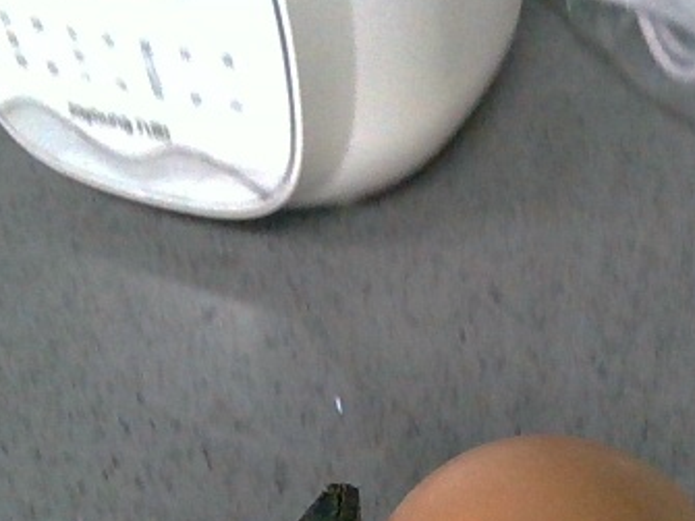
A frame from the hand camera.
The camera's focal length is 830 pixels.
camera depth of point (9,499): 26.6 cm
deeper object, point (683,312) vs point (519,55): Point (519,55)
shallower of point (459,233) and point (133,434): Point (133,434)
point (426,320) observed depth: 30.3 cm
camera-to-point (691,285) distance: 30.3 cm
